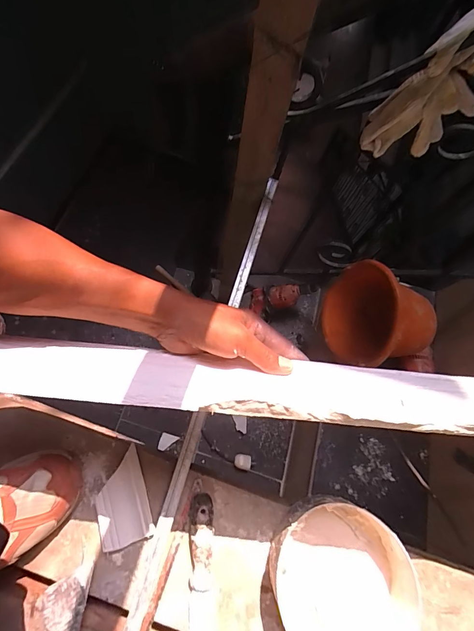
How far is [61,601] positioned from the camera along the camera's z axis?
0.46 metres

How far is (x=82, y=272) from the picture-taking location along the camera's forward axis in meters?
0.31

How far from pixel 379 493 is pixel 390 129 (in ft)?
2.59

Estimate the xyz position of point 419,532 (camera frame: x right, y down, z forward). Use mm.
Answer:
(385, 454, 817)

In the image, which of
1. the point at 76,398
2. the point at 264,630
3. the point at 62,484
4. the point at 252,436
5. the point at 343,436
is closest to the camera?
the point at 76,398

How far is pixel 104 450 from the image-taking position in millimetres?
523

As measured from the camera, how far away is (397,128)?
0.41m

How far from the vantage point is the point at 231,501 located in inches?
21.22

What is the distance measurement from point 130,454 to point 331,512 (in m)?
0.31

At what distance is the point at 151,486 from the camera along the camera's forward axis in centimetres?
51.9

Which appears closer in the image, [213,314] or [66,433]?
[213,314]

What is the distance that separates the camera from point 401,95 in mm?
389

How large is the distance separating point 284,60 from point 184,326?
0.33 metres

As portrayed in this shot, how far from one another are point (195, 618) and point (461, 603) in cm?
37.2

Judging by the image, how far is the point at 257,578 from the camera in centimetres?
51.5

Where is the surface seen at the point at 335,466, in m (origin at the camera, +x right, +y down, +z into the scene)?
(0.226, 0.346, 0.865)

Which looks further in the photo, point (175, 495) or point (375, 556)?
point (375, 556)

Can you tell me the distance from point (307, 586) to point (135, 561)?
23.6cm

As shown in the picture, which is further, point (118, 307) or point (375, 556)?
point (375, 556)

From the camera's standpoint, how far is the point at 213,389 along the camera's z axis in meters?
0.34

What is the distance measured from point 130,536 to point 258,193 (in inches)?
23.27

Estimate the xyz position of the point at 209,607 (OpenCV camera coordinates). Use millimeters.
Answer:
(-42, 383, 499)

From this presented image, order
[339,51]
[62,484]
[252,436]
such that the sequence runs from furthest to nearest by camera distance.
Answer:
[252,436]
[62,484]
[339,51]
